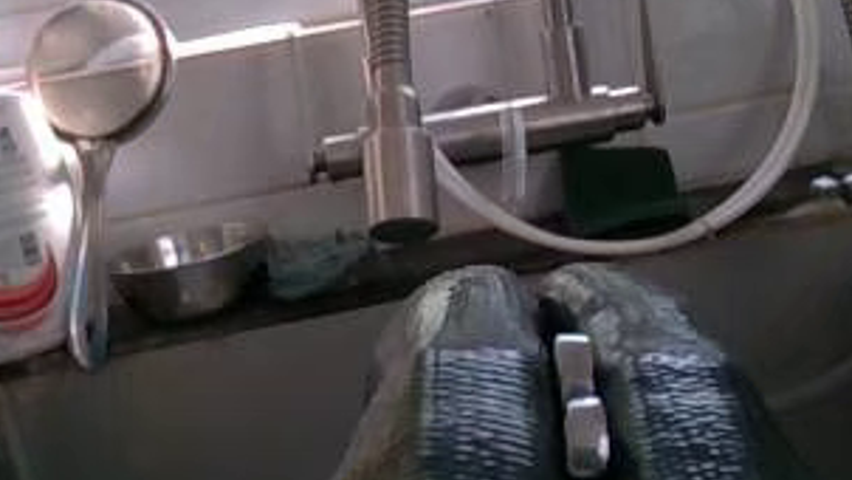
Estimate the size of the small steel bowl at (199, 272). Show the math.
True size: about 7.5 cm
Opposite edges: (117, 289), (264, 259)
Apparent size = sqrt((264 - 117)^2 + (289 - 259)^2) = 150 px
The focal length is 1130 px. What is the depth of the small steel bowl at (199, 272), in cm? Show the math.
Depth = focal length * true size / apparent size = 1130 * 7.5 / 150 = 56.5 cm
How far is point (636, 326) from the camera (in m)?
0.081
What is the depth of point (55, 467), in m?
0.569
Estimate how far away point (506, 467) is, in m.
0.065
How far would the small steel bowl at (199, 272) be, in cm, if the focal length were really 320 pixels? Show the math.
Depth = focal length * true size / apparent size = 320 * 7.5 / 150 = 16.0 cm
